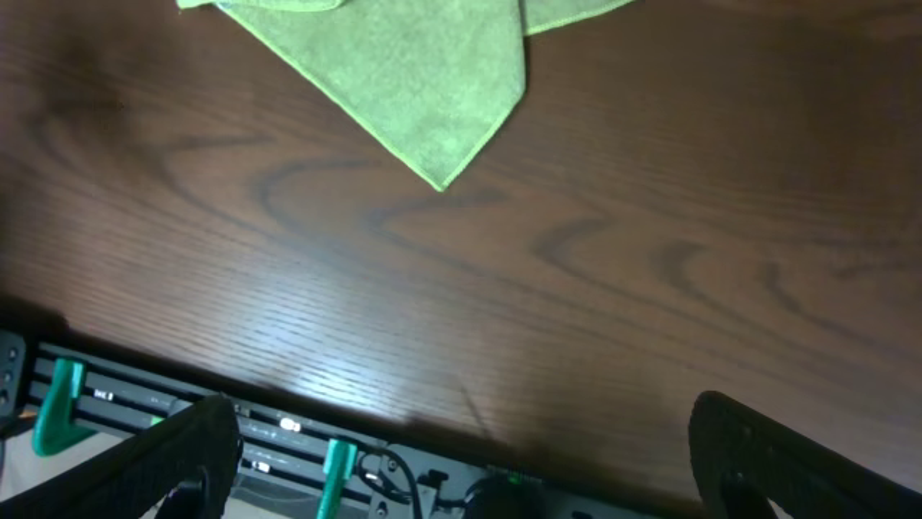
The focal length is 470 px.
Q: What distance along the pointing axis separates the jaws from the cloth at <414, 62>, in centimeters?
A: 32.4 centimeters.
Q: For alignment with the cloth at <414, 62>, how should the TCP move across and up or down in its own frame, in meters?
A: 0.036 meters left / 0.058 meters up.
